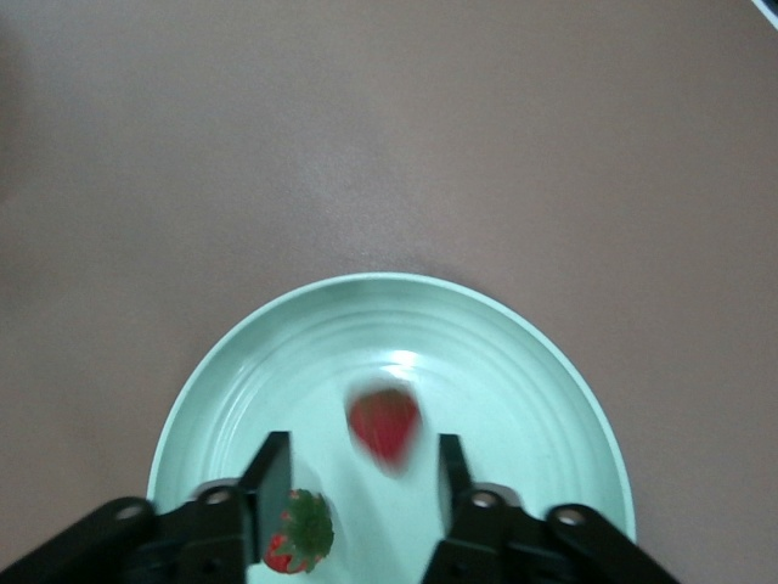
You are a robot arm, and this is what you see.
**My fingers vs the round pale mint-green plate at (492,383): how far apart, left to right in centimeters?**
5.5 cm right, roughly.

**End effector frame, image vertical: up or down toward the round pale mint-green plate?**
Move up in the image.

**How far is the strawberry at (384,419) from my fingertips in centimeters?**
The fingertips are 4.7 cm from the strawberry at (384,419).

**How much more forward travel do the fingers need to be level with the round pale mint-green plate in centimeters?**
5.0 cm.

